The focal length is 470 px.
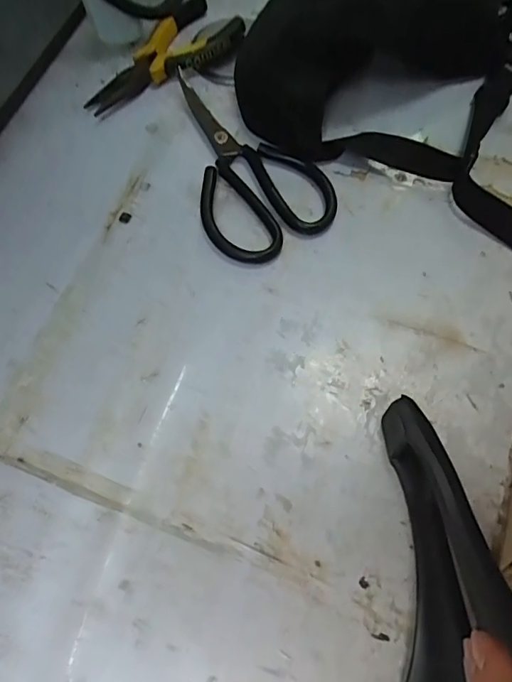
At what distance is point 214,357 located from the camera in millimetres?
336

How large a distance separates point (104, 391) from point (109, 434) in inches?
1.22

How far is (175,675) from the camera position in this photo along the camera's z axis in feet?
0.88

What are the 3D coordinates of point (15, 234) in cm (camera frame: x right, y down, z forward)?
(-19.2, -8.5, 37.5)

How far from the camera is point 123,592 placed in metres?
0.28

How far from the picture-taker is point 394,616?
276mm

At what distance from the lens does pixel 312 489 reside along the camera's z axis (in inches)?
11.93

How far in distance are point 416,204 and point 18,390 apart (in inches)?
13.02

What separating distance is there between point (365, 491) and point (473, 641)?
10.4 cm

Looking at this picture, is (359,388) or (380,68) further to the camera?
(380,68)

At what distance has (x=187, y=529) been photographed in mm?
297

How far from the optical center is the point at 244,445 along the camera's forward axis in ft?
1.04

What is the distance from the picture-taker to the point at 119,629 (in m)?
0.28

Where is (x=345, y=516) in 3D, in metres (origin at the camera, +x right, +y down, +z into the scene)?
(0.057, 0.110, 0.297)

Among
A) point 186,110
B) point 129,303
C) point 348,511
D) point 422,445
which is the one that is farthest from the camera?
point 186,110

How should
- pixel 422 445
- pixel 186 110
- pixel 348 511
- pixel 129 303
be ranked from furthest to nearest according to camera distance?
pixel 186 110, pixel 129 303, pixel 348 511, pixel 422 445

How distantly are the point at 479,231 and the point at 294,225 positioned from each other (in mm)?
143

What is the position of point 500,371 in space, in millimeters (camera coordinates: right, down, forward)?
(169, 21, 325)

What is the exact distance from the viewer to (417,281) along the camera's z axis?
0.35m

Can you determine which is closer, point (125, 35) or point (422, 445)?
point (422, 445)

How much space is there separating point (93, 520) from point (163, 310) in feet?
0.49

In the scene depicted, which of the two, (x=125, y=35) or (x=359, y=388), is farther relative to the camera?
(x=125, y=35)

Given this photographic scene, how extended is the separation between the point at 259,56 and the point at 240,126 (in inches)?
2.23
